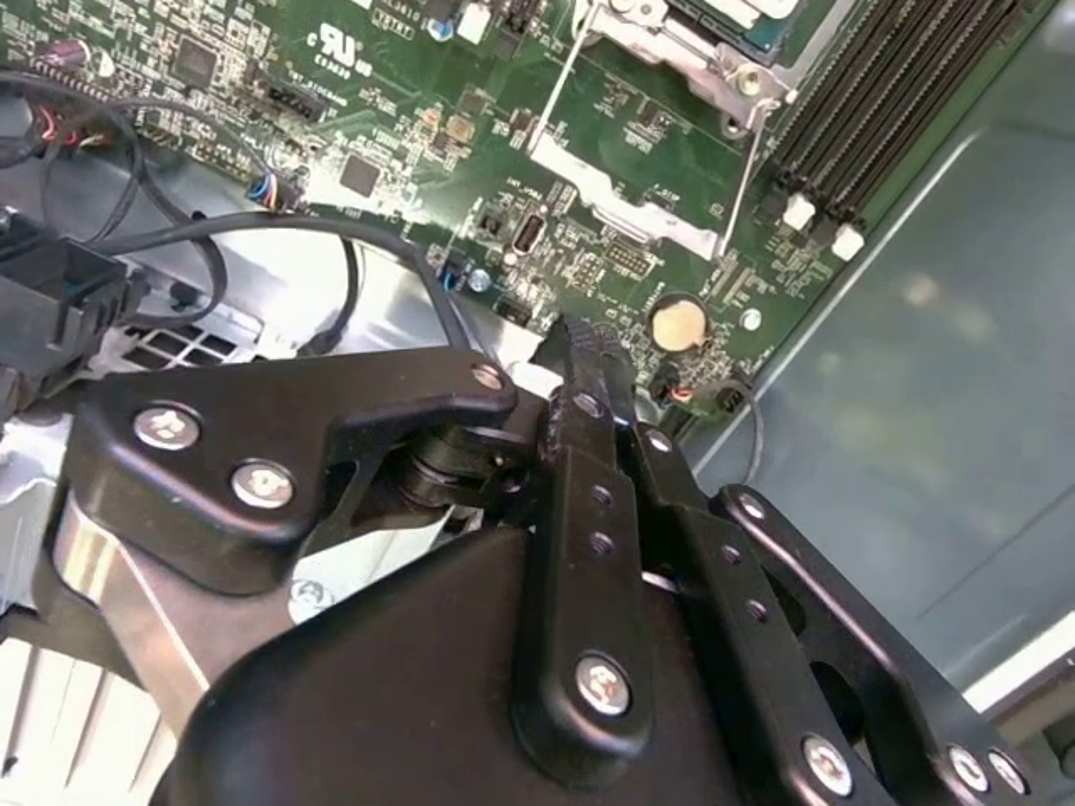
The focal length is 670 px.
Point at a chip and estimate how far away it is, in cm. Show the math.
Position in the image: (195, 62)
Edge pixels: (174, 57), (214, 70)
Apparent span = √((214 − 174)² + (70 − 57)²) = 42 px
Actual span ≈ 1.3 cm
Distance = focal length × actual span / apparent span = 670 × 1.3 / 42 = 20.7 cm
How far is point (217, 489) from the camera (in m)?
0.07
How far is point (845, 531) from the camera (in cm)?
18.5
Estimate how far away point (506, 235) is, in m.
0.23
